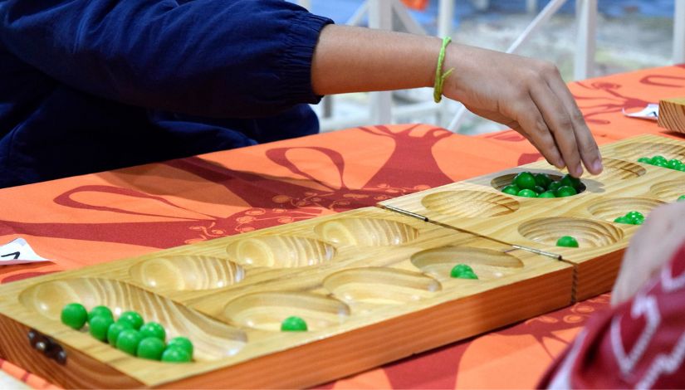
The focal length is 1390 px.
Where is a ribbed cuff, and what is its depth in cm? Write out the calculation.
Location: (300, 57)
Edges: (295, 101), (306, 12)
Size in the image = √((306 - 295)² + (101 - 12)²) = 90 px
Real size ≈ 8.0 cm
Distance from the camera = focal length × real size / size in the image = 1390 × 8.0 / 90 = 123.6 cm
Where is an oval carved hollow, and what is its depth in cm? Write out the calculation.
Location: (142, 303)
Edges: (22, 291), (245, 341)
Size in the image = √((245 - 22)² + (341 - 291)²) = 229 px
Real size ≈ 16.0 cm
Distance from the camera = focal length × real size / size in the image = 1390 × 16.0 / 229 = 97.1 cm
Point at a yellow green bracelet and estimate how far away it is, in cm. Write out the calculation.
Location: (439, 72)
Edges: (436, 102), (446, 36)
Size in the image = √((446 - 436)² + (102 - 36)²) = 67 px
Real size ≈ 5.8 cm
Distance from the camera = focal length × real size / size in the image = 1390 × 5.8 / 67 = 120.3 cm
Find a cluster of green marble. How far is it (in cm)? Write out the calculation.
Location: (128, 333)
Edges: (61, 311), (191, 356)
Size in the image = √((191 - 61)² + (356 - 311)²) = 138 px
Real size ≈ 9.0 cm
Distance from the camera = focal length × real size / size in the image = 1390 × 9.0 / 138 = 90.7 cm
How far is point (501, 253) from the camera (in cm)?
104.0
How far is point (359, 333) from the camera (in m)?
0.911
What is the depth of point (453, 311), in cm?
94.9
